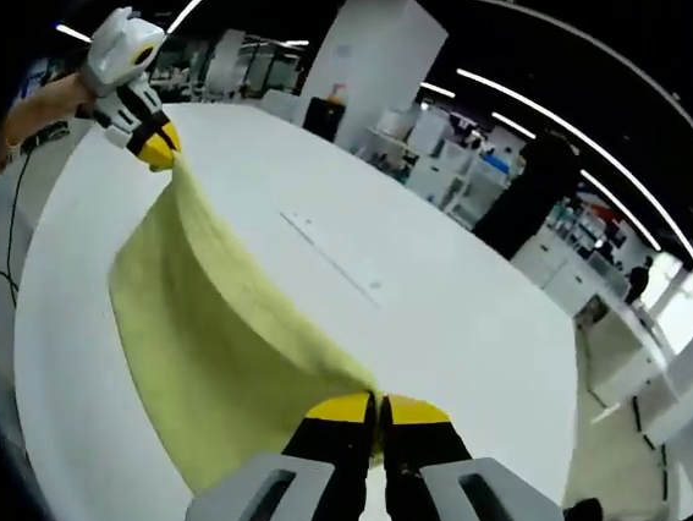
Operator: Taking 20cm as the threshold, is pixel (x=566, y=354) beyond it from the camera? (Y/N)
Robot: Y
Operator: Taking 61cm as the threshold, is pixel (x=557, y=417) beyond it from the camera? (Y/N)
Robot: N
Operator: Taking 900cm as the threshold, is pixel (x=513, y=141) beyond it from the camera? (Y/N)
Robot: N
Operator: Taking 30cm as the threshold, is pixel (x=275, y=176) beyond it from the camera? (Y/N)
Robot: Y
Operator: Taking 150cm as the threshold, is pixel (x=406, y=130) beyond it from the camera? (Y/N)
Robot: Y
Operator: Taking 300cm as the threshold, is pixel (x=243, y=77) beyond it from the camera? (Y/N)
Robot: Y
